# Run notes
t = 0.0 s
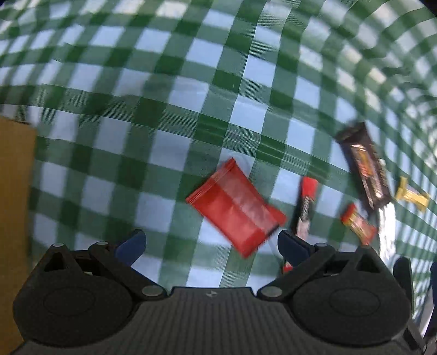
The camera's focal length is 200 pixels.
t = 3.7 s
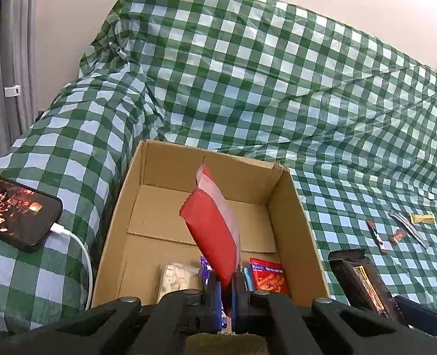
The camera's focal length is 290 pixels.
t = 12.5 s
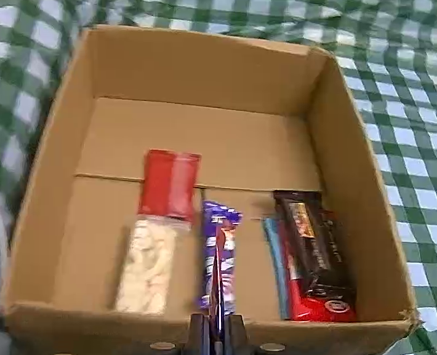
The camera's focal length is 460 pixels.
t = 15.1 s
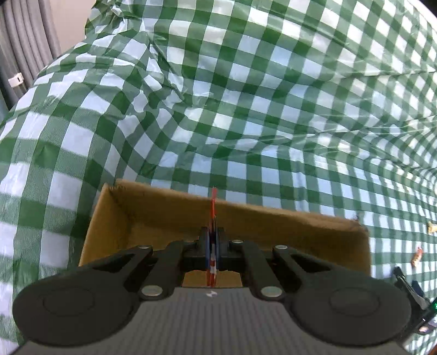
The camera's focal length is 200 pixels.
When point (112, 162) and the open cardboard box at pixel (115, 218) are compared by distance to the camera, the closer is the open cardboard box at pixel (115, 218).
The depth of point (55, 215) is 14.0 centimeters.
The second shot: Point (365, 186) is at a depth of 81.2 centimeters.
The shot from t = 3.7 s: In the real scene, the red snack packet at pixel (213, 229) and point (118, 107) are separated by 49.1 centimeters, point to point.
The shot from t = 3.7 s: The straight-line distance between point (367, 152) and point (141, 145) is 68.7 centimeters.
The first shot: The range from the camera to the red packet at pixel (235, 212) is 18.8 centimeters.
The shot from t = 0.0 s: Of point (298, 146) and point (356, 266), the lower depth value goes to point (356, 266).
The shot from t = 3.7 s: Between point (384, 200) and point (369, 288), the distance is 71.1 centimeters.
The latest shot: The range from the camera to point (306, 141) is 37.2 centimeters.
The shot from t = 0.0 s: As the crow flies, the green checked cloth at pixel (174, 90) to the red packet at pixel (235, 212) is 13.0 centimeters.
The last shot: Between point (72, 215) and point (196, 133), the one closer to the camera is point (72, 215).
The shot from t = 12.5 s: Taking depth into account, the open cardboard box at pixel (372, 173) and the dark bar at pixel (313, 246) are 8.3 centimeters apart.
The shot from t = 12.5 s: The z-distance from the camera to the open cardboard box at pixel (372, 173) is 38.2 centimeters.
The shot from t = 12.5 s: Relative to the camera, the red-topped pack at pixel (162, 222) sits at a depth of 40.0 centimeters.
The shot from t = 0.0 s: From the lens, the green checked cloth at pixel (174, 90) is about 18.1 centimeters away.
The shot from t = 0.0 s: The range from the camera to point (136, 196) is 17.9 centimeters.
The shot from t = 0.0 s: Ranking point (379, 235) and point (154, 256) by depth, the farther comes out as point (379, 235).
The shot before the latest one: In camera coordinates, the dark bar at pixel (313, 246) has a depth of 39.7 centimeters.
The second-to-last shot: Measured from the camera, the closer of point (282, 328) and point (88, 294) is point (282, 328).
